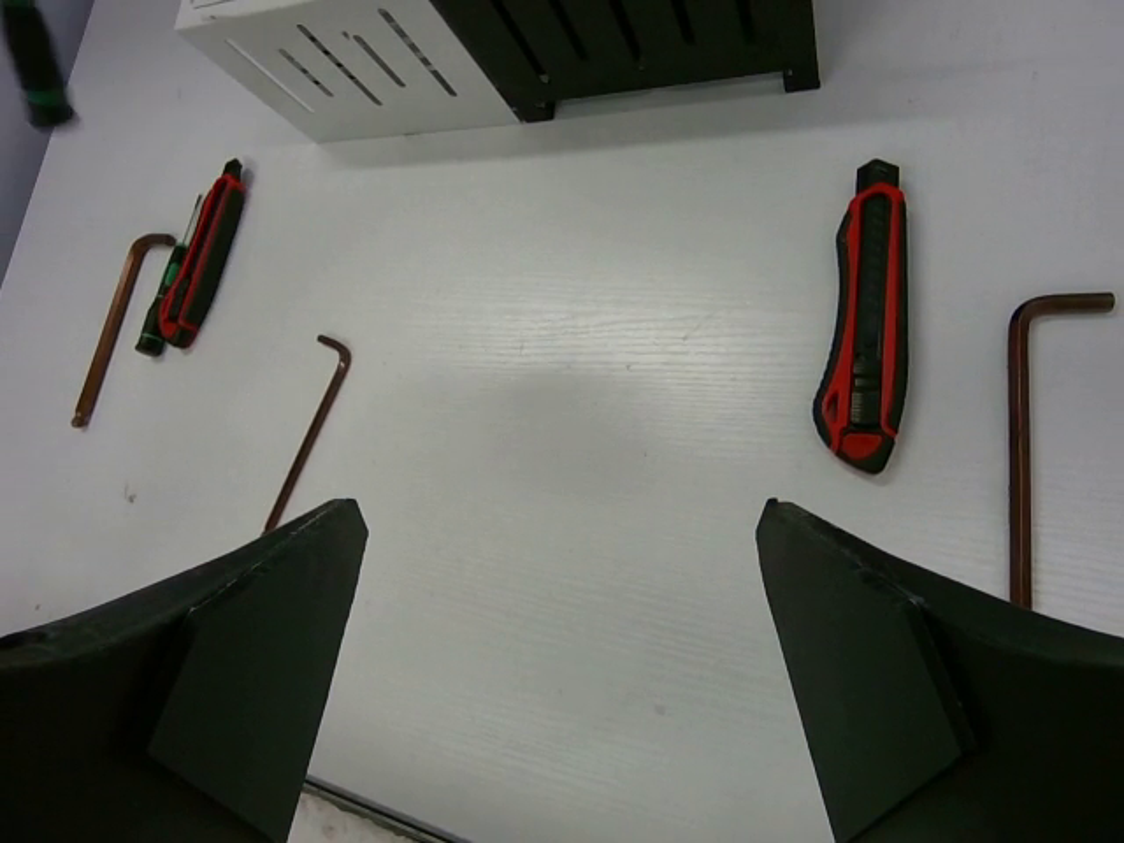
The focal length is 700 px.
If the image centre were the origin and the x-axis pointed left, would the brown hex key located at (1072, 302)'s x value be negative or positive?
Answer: Negative.
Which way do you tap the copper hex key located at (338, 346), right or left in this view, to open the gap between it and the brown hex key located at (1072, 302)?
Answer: Left.
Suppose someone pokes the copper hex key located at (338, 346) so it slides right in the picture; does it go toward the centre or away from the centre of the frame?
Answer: Toward the centre.
